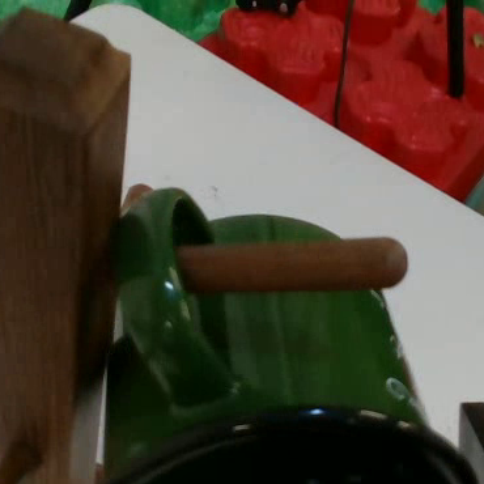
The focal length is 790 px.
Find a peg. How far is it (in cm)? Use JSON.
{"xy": [293, 264], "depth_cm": 14.0}
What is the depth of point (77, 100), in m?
0.123
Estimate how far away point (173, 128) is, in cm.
61.8
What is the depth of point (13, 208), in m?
0.137
